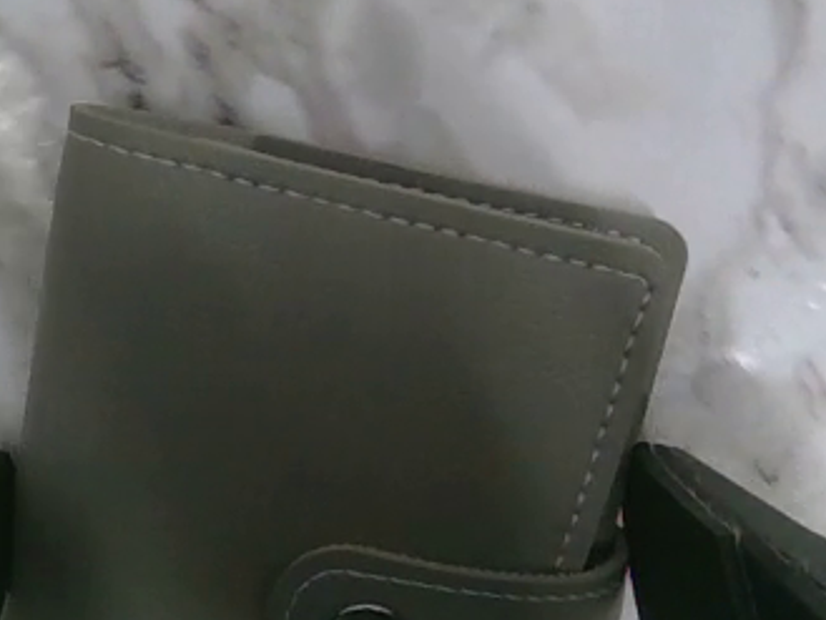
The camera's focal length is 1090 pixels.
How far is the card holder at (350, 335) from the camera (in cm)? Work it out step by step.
Real size ≈ 7.9 cm
Edge pixels: (18, 485), (620, 597)
Size in the image = √((620 - 18)² + (597 - 485)²) = 612 px
Depth = focal length · real size / size in the image = 1090 · 7.9 / 612 = 14.1 cm
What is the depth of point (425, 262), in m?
0.13
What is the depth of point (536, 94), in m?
0.14
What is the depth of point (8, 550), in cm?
13.9
